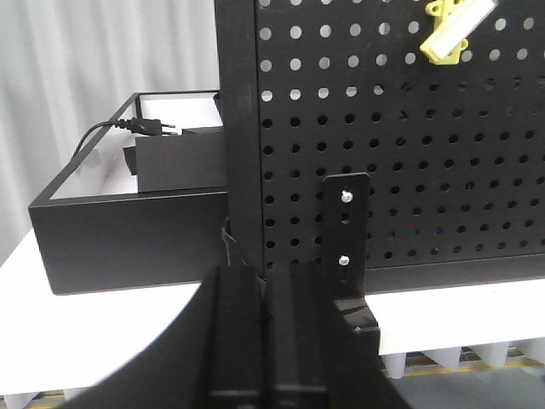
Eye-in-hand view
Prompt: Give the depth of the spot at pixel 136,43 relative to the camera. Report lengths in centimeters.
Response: That's 92.3 cm.

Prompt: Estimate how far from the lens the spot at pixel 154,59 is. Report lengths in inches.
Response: The spot at pixel 154,59 sits about 37.0 in away.

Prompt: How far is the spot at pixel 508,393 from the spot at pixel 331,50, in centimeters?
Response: Close to 136.8 cm.

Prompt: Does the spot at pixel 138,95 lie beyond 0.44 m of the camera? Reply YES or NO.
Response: YES

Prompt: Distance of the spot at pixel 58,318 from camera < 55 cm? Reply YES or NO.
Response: YES

